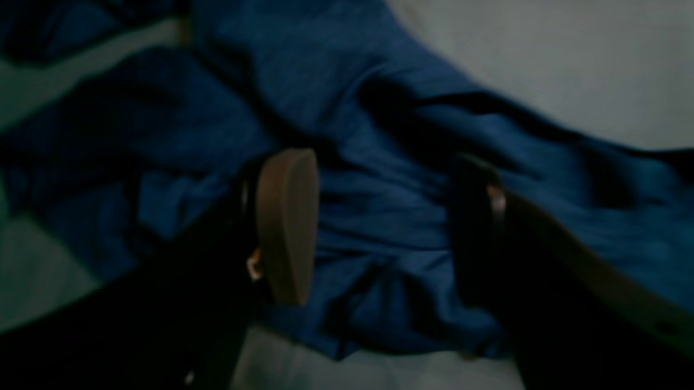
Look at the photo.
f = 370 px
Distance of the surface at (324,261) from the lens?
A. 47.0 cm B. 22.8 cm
B
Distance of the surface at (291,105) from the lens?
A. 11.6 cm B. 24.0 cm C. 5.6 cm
B
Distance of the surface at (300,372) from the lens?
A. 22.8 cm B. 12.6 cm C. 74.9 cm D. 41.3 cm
A
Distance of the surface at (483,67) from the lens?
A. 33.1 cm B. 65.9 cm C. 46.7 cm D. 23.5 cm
D
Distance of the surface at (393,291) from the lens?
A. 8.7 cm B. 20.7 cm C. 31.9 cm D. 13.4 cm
B
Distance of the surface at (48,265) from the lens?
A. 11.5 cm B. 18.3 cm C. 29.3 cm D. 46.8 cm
C
